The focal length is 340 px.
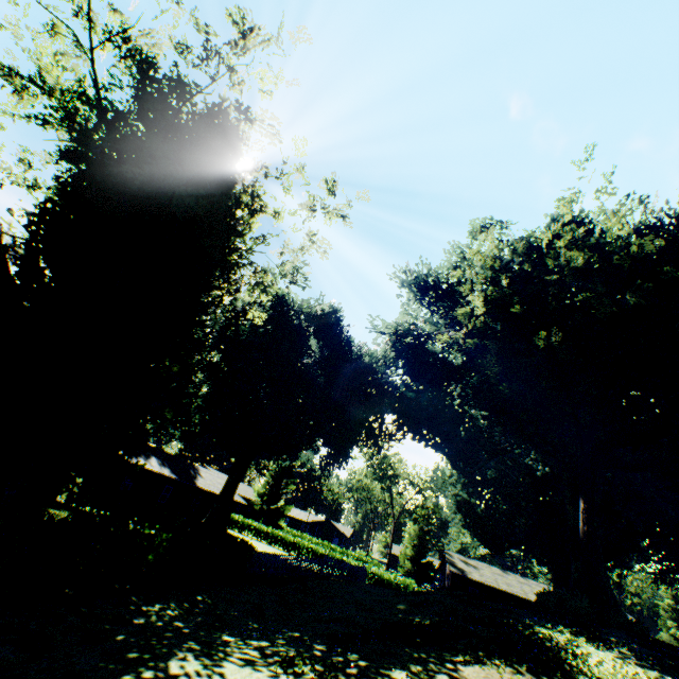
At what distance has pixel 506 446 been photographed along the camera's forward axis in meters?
26.2

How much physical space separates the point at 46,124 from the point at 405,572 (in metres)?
73.2

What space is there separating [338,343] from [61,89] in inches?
968

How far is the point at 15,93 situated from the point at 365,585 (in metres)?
34.5

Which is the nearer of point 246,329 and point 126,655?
point 126,655

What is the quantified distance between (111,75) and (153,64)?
2.04m

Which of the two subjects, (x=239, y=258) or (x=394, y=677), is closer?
(x=394, y=677)

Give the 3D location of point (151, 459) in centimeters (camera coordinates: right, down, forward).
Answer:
(-1889, 1208, 3406)

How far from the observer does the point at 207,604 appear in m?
13.4

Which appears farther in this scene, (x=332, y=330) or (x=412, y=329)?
(x=332, y=330)

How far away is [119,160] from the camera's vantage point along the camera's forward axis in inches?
518

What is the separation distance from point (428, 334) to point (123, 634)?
25165mm

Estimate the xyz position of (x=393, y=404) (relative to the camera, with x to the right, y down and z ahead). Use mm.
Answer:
(4670, 5688, 29594)

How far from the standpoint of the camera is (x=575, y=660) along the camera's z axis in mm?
10789

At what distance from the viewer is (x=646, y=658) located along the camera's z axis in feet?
38.6

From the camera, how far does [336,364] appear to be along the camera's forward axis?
36.0m

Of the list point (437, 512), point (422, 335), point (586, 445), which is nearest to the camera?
point (586, 445)

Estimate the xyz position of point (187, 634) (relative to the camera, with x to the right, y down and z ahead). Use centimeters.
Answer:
(-425, 824, 947)

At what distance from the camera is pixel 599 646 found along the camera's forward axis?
12.4m

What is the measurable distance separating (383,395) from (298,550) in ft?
88.2

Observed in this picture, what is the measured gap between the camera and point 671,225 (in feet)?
69.5

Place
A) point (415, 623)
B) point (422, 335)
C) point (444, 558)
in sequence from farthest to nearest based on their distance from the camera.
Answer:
point (444, 558) > point (422, 335) > point (415, 623)

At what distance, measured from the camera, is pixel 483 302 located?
80.2ft
